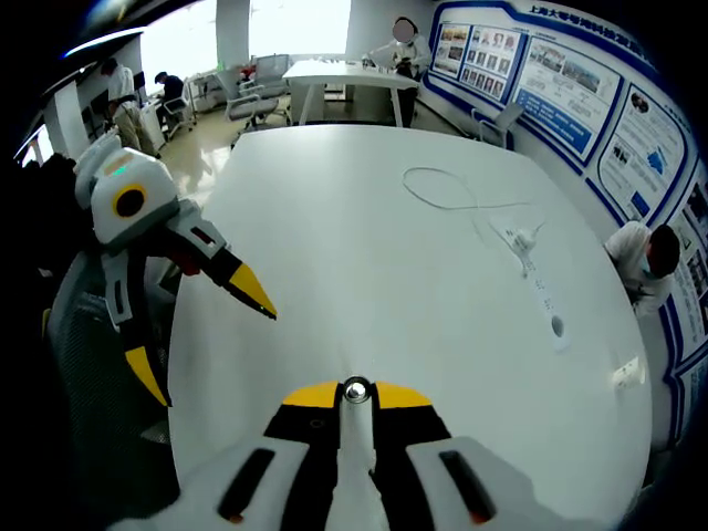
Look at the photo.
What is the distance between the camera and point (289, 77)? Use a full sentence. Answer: As far as I can tell, point (289, 77) is 129.4 cm from the camera.
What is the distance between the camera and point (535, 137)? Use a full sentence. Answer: As far as I can tell, point (535, 137) is 150.9 cm from the camera.
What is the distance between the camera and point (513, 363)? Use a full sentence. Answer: As far as I can tell, point (513, 363) is 25.4 cm from the camera.
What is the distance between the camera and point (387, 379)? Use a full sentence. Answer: As far as I can tell, point (387, 379) is 23.7 cm from the camera.
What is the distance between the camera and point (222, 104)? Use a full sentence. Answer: As far as I can tell, point (222, 104) is 274.3 cm from the camera.
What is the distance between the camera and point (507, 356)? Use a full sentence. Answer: As far as I can tell, point (507, 356) is 26.0 cm from the camera.
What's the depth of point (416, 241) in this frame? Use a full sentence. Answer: Point (416, 241) lies at roughly 35.6 cm from the camera.
